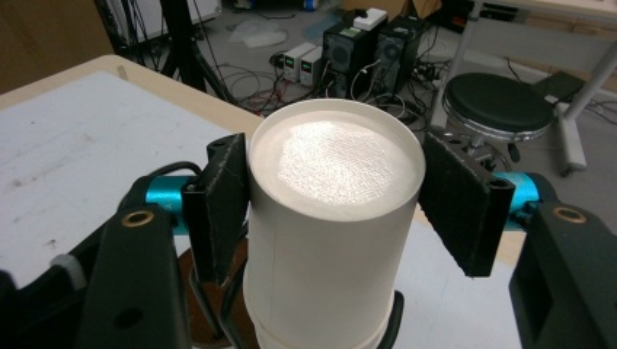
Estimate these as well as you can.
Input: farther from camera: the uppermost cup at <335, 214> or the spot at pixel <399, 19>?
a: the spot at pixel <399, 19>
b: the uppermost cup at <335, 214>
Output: a: the spot at pixel <399, 19>
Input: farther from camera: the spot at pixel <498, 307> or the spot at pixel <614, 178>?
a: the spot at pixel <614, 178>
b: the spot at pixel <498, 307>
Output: a: the spot at pixel <614, 178>
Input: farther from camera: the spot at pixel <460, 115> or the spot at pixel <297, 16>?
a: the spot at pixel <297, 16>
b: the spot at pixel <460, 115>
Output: a: the spot at pixel <297, 16>
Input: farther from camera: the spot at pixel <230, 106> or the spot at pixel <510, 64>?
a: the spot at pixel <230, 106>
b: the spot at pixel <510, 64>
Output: b: the spot at pixel <510, 64>
